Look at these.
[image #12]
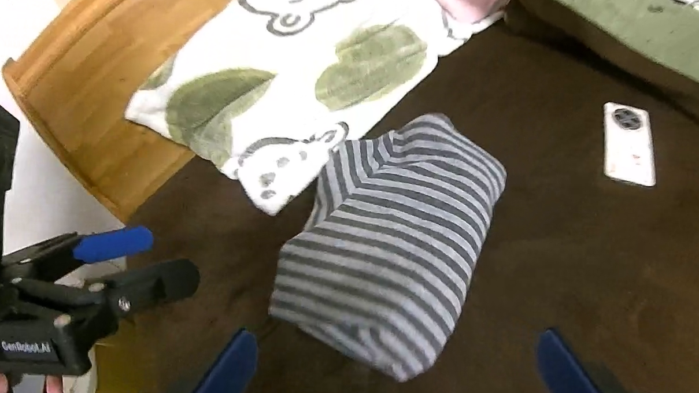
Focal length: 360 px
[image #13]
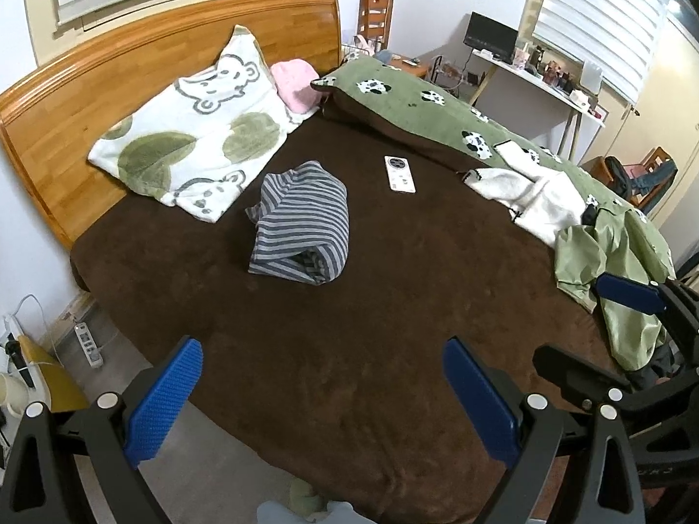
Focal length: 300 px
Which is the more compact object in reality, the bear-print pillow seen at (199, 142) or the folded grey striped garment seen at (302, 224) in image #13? folded grey striped garment
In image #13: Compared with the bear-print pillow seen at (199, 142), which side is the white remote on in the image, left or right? right
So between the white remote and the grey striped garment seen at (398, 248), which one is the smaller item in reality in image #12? white remote
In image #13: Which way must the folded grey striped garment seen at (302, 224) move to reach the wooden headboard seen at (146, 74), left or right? left
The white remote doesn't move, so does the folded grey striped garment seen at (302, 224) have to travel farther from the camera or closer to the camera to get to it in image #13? farther
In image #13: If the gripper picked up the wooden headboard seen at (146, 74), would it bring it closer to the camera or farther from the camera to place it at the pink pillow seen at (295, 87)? farther
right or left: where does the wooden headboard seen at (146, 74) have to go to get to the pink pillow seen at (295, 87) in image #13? right
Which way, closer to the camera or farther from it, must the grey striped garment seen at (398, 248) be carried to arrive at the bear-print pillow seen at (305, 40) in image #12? farther
